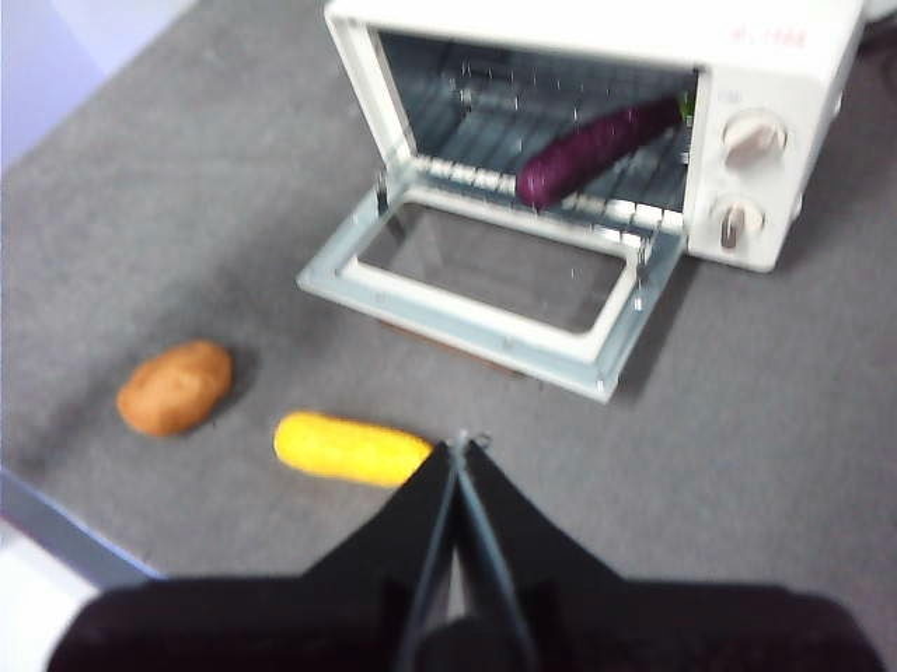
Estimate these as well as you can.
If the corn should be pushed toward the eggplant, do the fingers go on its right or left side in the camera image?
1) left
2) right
1) left
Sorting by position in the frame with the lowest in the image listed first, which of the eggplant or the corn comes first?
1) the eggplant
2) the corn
2) the corn
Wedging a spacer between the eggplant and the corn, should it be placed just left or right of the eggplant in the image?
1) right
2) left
2) left
